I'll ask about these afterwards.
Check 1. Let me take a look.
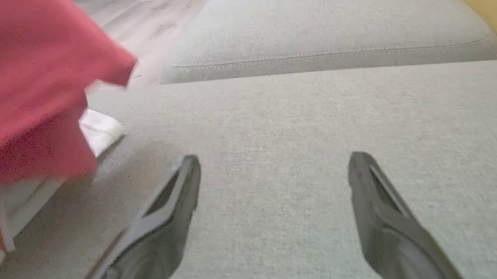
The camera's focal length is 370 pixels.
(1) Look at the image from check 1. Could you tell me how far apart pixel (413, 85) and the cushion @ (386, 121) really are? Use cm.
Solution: I get 8.3 cm.
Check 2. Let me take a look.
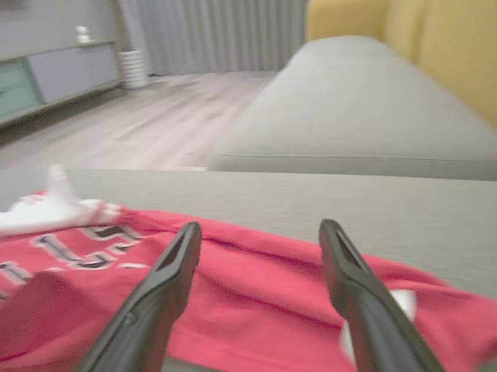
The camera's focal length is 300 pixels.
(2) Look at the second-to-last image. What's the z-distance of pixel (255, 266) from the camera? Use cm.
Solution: That's 18.9 cm.
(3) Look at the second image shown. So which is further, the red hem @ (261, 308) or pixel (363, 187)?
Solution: I'd go with pixel (363, 187).
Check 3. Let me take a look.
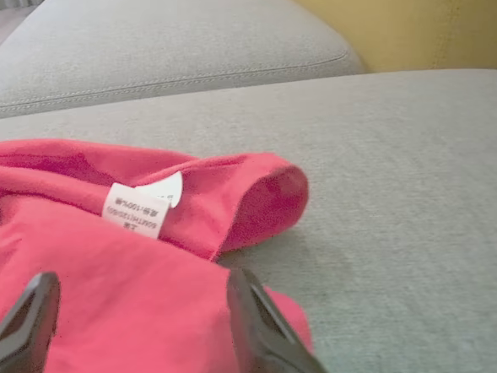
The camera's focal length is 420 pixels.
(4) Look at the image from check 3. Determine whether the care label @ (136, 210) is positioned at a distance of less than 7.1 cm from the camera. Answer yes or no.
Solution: No
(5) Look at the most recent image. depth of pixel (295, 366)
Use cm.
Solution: Depth: 7.6 cm.
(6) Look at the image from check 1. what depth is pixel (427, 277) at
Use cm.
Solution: Roughly 6.4 cm.
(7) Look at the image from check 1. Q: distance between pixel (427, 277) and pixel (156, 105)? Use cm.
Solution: Roughly 33.7 cm.
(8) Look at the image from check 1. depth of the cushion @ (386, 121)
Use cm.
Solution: I'd say 27.8 cm.
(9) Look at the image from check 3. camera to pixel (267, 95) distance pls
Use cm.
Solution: Approximately 34.9 cm.
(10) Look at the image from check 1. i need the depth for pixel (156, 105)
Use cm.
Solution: I'd estimate 37.3 cm.
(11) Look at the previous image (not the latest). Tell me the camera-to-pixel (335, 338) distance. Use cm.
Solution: About 15.7 cm from the camera.
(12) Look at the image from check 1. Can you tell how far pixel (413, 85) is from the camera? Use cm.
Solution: 33.5 cm, roughly.
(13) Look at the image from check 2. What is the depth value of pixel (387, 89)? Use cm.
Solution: The depth is 74.1 cm.
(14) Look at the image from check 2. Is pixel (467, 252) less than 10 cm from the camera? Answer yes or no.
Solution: No
